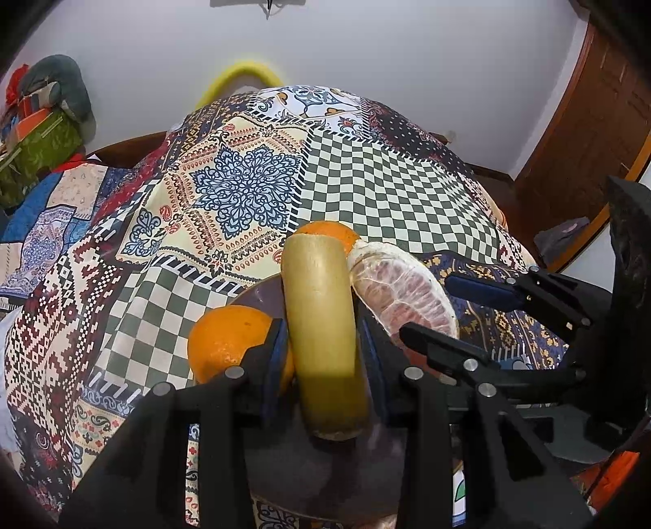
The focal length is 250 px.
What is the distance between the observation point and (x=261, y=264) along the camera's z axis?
8.22 inches

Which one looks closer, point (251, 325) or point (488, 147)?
point (251, 325)

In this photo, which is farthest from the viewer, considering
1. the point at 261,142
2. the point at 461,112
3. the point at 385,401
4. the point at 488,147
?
the point at 488,147

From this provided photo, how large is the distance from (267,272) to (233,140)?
187 millimetres

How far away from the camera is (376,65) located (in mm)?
934

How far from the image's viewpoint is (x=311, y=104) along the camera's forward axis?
13.29 inches

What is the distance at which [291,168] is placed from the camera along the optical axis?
0.274 m

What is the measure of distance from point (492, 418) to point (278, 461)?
0.375 feet

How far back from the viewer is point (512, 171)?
5.335ft

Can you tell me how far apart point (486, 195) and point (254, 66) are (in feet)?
3.551

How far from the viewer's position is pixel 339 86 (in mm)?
1024

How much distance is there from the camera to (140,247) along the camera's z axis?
0.604 feet

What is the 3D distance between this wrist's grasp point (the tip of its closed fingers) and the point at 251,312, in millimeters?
43

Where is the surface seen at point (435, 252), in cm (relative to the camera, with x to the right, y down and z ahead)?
(11.2, -1.0, 24.1)

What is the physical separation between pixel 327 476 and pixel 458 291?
144 mm

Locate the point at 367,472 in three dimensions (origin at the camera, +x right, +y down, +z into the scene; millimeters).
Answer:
(24, 122, 106)

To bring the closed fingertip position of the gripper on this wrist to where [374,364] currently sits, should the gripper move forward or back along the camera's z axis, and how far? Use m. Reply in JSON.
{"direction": "back", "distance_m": 0.045}

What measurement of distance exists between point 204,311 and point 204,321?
0.188 feet

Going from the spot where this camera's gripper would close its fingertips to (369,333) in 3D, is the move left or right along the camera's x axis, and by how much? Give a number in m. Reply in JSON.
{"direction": "right", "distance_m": 0.019}

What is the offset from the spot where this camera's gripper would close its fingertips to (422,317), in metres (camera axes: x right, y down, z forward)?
(0.061, 0.000, 0.017)

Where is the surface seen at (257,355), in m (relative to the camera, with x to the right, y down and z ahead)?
(-0.026, 0.035, 0.088)

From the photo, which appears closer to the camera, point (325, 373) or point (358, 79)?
point (325, 373)

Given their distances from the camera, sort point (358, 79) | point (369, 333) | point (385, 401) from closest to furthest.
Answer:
1. point (385, 401)
2. point (369, 333)
3. point (358, 79)

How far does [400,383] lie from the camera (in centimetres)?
7.4

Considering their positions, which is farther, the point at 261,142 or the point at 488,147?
the point at 488,147

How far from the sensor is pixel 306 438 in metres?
0.120

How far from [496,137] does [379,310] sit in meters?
1.972
